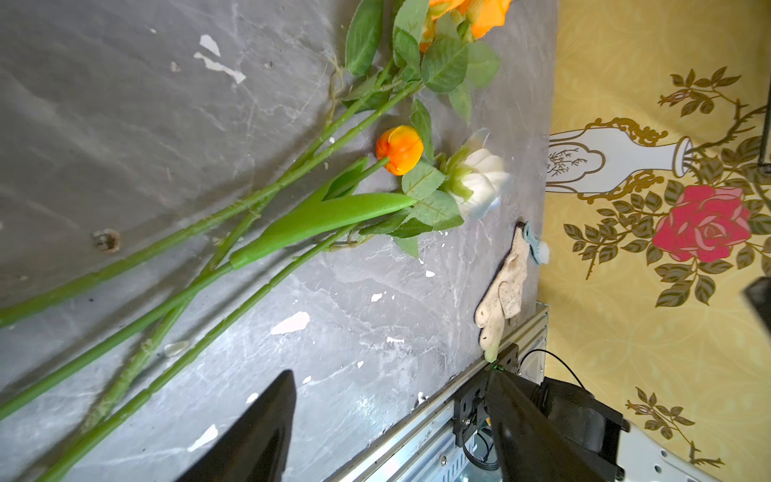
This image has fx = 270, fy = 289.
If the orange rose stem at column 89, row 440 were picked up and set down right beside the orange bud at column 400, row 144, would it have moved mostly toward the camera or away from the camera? away from the camera
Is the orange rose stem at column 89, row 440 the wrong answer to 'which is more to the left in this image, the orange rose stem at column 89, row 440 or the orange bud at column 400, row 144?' no
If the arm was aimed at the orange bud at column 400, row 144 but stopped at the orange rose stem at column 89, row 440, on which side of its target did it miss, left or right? left
